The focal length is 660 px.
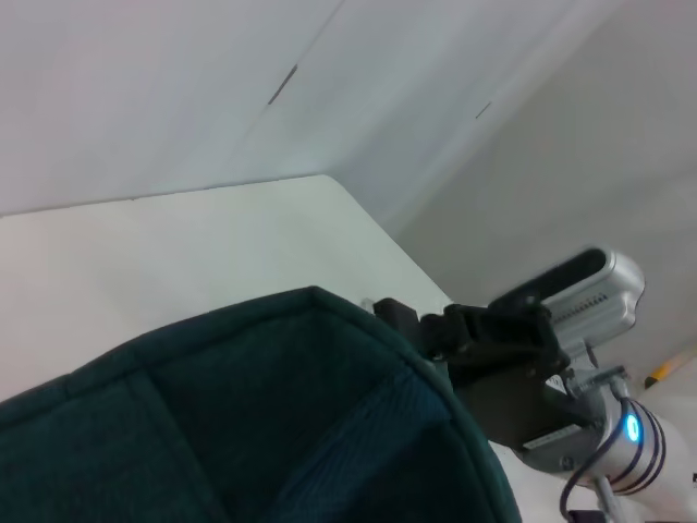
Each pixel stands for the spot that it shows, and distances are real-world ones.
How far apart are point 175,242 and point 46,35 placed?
0.781ft

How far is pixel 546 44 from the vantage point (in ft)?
3.699

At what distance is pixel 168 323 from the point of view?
0.486m

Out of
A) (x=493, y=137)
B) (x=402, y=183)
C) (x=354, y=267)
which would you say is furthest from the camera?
(x=493, y=137)

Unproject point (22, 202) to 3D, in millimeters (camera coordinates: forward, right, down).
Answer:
(452, -216, -42)

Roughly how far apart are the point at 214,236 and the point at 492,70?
2.025 feet

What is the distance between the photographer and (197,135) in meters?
0.543

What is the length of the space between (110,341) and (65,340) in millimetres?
30

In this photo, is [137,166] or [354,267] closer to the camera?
[137,166]

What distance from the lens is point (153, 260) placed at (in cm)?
52.3

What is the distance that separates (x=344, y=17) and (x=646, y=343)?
1.257 metres

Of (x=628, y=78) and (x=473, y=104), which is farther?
(x=628, y=78)

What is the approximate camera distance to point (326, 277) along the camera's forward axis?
68.8 cm

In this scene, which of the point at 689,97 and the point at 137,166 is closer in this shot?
the point at 137,166

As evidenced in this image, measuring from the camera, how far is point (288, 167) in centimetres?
75.5

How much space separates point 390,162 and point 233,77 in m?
0.568

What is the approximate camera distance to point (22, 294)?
0.417 meters

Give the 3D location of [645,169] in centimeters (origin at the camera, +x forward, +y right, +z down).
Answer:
(139.9, 63.4, -19.9)

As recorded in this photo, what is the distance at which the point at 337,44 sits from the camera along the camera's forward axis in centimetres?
58.1

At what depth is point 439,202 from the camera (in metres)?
1.593

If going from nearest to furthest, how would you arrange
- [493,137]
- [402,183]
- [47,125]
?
[47,125] → [402,183] → [493,137]

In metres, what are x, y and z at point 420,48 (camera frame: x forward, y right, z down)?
(0.731, 0.087, -0.237)

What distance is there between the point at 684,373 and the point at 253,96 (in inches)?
52.98
